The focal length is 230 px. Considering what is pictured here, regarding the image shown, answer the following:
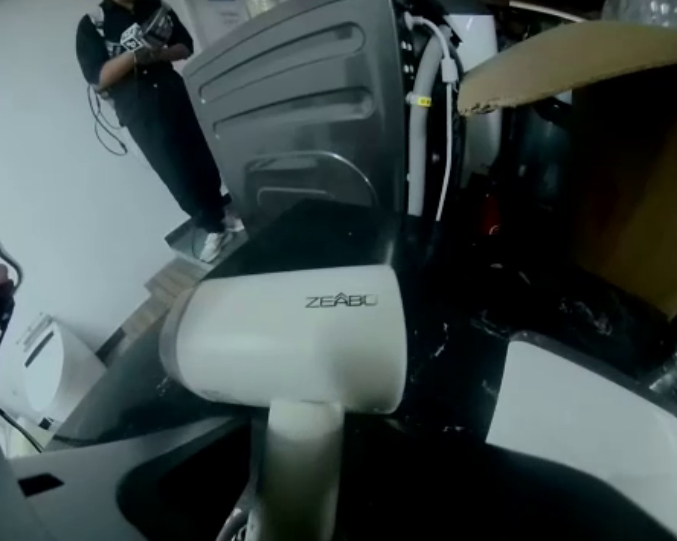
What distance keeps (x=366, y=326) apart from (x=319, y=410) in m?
0.035

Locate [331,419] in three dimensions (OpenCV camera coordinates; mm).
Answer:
(-1, 53, 71)

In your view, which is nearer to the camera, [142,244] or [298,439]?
[298,439]

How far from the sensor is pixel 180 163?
0.861 m

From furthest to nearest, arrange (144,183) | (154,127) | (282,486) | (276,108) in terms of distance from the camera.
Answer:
(144,183) > (154,127) > (276,108) > (282,486)

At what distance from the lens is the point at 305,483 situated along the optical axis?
0.060m

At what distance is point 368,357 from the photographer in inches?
2.79

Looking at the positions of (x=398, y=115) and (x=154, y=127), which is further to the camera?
(x=154, y=127)

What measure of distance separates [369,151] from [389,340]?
361 millimetres

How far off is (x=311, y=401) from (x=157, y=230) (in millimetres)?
1746

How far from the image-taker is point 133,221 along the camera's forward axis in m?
1.136

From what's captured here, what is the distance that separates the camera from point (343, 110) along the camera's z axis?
0.335 m

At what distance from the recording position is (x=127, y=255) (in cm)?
113.3

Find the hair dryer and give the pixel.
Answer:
(290,345)

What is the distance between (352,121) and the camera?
0.340 metres

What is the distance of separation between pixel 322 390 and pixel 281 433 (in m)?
0.023

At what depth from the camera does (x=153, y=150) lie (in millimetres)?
753

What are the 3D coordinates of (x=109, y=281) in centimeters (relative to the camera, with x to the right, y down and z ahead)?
(-143.0, 1.0, 104.1)
